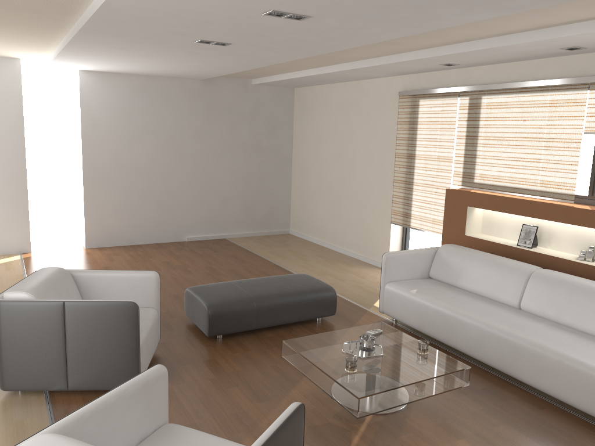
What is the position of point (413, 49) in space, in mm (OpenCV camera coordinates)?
(1126, -1684, 5003)

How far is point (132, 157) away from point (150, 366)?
14.7ft

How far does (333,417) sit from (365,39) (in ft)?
9.38

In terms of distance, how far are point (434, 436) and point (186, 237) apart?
586 cm

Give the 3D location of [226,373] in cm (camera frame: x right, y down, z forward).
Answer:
(-52, 110, 377)

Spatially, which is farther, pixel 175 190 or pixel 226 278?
pixel 175 190

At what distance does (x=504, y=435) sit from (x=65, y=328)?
2796 millimetres

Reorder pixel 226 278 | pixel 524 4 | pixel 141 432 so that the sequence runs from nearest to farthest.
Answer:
pixel 141 432 → pixel 524 4 → pixel 226 278

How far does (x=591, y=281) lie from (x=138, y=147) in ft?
20.0

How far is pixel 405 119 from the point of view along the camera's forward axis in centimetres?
639

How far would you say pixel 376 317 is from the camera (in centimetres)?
504

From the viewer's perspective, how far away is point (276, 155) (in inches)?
346

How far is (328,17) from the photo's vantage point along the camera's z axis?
340cm

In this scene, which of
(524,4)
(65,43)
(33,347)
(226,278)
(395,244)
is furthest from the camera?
(395,244)

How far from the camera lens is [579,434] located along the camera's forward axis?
3146 millimetres

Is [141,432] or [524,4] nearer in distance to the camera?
[141,432]

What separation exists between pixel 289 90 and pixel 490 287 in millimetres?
5339

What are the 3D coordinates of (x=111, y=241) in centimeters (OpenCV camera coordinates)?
(-276, 28, 765)

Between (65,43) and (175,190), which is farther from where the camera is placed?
(175,190)

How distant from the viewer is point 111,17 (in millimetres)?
3636

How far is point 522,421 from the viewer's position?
129 inches

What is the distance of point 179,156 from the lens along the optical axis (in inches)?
313

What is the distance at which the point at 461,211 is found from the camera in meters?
5.59
